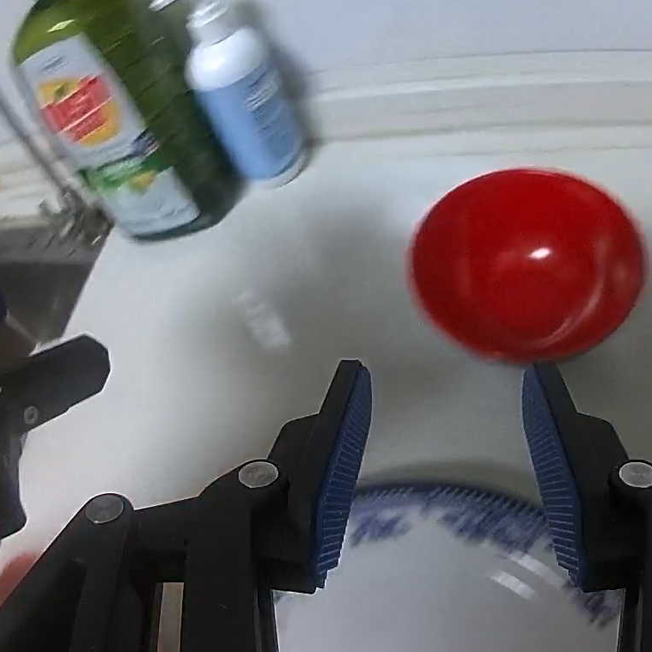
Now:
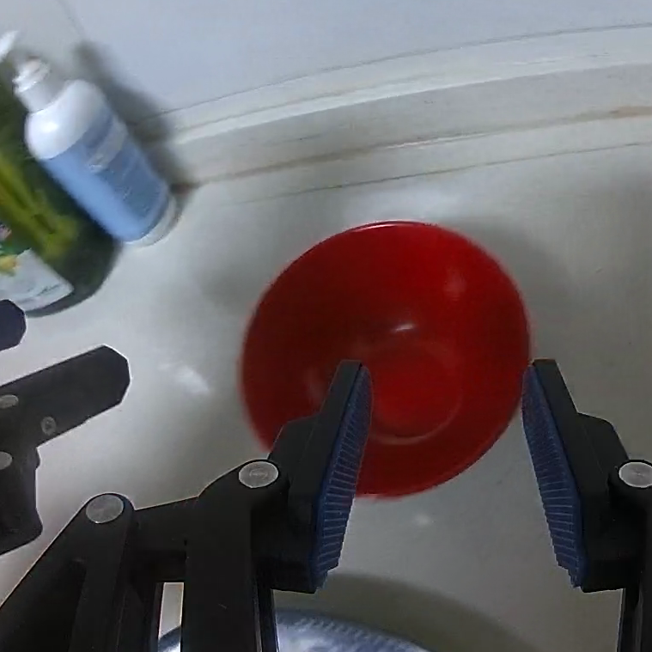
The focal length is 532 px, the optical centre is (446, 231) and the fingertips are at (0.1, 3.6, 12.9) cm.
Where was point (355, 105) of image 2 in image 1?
[477, 88]
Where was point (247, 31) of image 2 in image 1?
[403, 12]
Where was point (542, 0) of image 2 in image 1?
[640, 21]
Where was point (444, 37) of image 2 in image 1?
[558, 42]
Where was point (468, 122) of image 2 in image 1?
[567, 114]
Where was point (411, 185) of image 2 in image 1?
[516, 160]
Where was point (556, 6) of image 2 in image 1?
[650, 27]
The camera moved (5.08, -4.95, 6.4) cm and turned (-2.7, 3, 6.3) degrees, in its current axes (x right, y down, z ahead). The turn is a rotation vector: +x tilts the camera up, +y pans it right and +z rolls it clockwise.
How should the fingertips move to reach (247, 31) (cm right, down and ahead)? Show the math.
Match in image 1: (403, 12)
Lens distortion: too large to triangulate
Estimated depth ≈ 29.3 cm
Right of the camera ≈ -12.2 cm
Down from the camera ≈ -12.3 cm
Offset = (right, down, depth) - fingertips = (-12.2, -12.3, 29.3) - (0.1, 3.6, 12.9) = (-12.3, -15.9, 16.4) cm
Between the fingers? no
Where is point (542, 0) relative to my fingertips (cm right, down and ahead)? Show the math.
Match in image 1: (640, 21)
Lens distortion: too large to triangulate
Estimated depth ≈ 29.0 cm
Right of the camera ≈ 5.7 cm
Down from the camera ≈ -13.7 cm
Offset = (right, down, depth) - fingertips = (5.7, -13.7, 29.0) - (0.1, 3.6, 12.9) = (5.6, -17.3, 16.1) cm
Between the fingers? no
